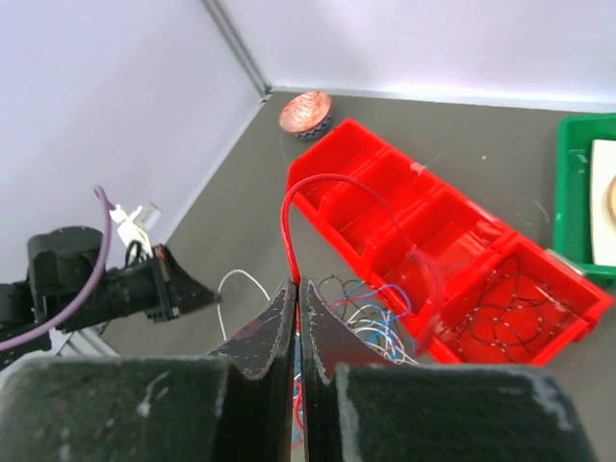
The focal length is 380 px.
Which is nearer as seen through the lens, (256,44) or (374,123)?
(374,123)

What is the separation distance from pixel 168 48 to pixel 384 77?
0.47 m

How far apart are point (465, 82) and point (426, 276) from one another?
396mm

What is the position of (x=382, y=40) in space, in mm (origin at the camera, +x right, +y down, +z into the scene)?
(144, -371, 719)

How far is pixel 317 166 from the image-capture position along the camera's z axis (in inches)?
27.82

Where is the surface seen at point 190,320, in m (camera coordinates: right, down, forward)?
(-0.216, 0.159, 0.690)

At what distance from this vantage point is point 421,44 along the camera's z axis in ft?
2.25

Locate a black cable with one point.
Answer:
(520, 318)

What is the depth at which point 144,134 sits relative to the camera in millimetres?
812

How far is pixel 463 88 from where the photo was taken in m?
0.71

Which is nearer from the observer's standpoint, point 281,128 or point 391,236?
point 391,236

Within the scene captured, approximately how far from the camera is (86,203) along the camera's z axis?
2.471 feet

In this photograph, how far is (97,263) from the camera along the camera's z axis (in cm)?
40.0

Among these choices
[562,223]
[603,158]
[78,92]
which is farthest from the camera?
[78,92]

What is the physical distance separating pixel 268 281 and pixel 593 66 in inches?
24.22

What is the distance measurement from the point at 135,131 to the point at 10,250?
324 millimetres

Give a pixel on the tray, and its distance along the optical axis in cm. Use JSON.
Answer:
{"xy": [385, 183], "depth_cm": 63.3}

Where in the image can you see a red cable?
(318, 178)

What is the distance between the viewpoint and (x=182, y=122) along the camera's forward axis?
875 millimetres

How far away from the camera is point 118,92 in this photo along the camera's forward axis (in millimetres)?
746
